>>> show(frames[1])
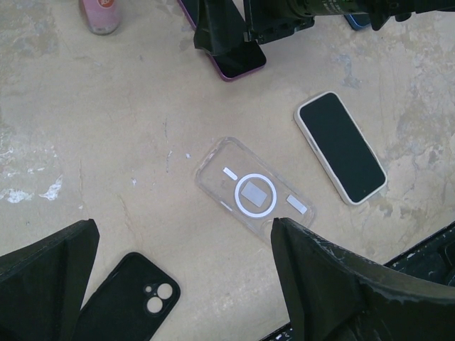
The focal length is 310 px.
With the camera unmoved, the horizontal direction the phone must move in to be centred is left.
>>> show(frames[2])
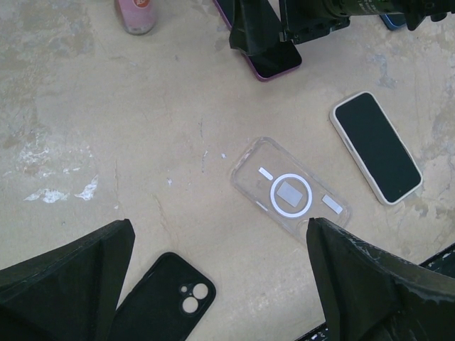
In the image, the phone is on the right.
